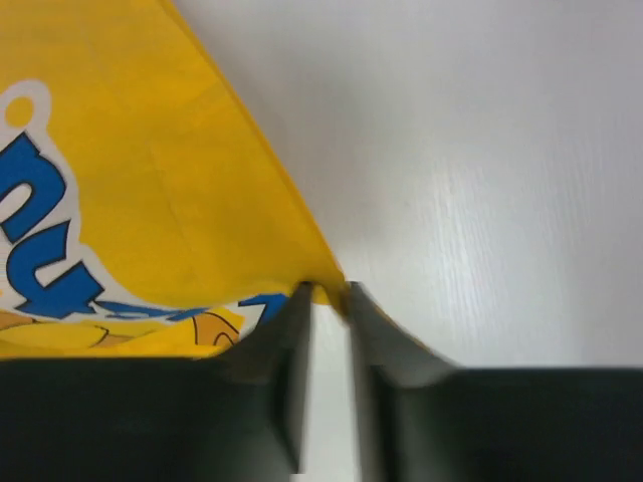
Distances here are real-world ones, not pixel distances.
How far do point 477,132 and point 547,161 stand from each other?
0.190ft

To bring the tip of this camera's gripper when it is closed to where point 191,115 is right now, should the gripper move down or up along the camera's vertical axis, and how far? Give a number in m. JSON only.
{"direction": "up", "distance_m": 0.087}

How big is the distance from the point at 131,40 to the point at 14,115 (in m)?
0.076

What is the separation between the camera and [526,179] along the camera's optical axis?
29.1 cm

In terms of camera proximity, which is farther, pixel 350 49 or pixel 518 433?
pixel 350 49

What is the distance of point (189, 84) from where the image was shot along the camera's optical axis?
8.24 inches

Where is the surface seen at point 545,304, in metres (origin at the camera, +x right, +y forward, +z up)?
(0.174, 0.310, -0.050)

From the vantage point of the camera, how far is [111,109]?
0.682ft

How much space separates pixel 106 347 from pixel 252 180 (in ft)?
0.468

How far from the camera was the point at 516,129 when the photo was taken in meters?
0.283

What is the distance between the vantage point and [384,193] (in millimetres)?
288

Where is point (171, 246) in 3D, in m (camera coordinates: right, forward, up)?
(-0.087, 0.219, -0.003)

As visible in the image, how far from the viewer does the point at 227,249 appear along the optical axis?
0.726 feet

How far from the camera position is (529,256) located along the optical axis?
0.302m

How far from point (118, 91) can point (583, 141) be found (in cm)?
31.1

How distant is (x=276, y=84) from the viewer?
10.66 inches

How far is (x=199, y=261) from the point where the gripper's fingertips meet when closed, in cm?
10.2

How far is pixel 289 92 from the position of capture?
272mm

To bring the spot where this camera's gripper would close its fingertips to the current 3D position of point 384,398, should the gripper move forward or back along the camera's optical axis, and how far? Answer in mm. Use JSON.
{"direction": "back", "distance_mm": 104}

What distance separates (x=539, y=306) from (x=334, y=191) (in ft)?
0.617

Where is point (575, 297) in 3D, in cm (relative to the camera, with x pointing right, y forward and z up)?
(19.9, 31.1, -4.5)

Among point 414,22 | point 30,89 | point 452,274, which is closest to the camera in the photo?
point 30,89

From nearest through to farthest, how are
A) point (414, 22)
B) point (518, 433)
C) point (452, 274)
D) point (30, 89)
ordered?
point (518, 433) → point (30, 89) → point (414, 22) → point (452, 274)

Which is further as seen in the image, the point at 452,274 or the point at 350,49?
the point at 452,274

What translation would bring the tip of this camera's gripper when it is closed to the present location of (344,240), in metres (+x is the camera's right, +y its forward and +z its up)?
(0.012, 0.144, 0.020)

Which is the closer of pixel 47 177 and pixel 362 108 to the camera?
pixel 47 177

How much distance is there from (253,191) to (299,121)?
0.272ft
